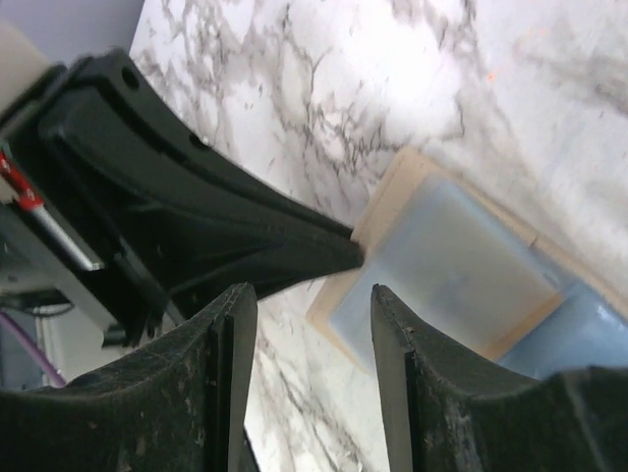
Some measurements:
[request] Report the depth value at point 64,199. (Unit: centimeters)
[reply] 13.6 centimeters
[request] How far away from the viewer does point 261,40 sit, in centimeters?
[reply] 30.0 centimeters
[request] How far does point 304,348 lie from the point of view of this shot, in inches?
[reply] 10.4 inches
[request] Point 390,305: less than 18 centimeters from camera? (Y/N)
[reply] Y
